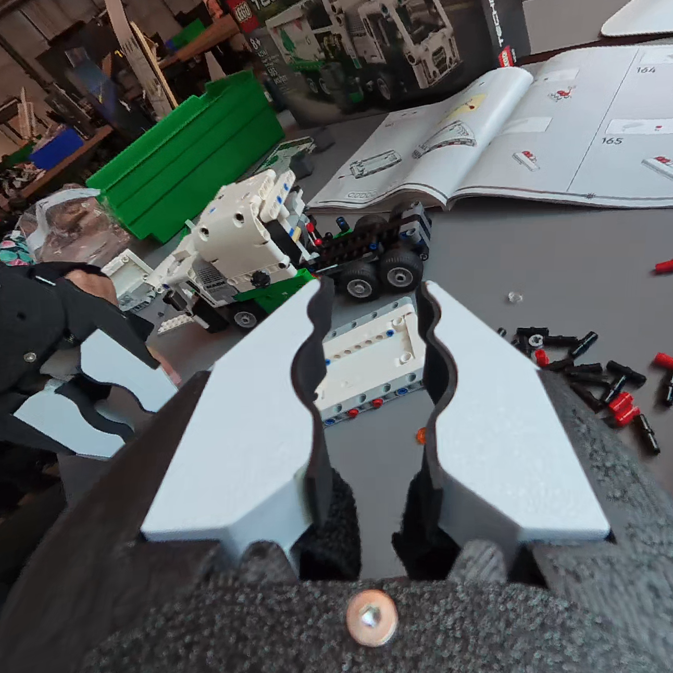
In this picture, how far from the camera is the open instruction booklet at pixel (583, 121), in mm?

Roughly 286 mm.

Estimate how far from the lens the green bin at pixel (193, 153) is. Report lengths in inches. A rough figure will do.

Approximately 25 in.

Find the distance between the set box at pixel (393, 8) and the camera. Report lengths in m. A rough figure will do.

I'd estimate 0.42 m.

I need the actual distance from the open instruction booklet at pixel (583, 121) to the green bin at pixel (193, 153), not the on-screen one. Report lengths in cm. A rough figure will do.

About 52 cm, straight-line.

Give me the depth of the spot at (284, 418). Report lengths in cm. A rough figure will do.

Roughly 8 cm from the viewpoint.

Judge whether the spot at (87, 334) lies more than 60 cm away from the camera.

no

